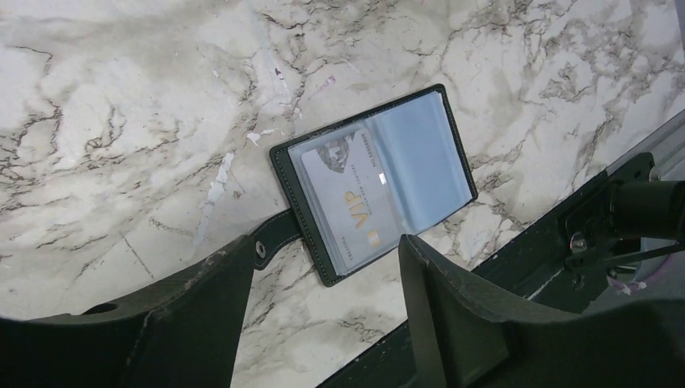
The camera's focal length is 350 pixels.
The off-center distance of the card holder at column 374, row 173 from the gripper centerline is 29mm right.
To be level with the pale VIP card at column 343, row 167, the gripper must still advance 90mm.
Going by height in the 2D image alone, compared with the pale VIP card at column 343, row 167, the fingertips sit lower.
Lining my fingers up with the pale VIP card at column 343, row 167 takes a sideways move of 6mm right.
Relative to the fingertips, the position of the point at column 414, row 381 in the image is lower.
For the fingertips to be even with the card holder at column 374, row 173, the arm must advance 95mm.
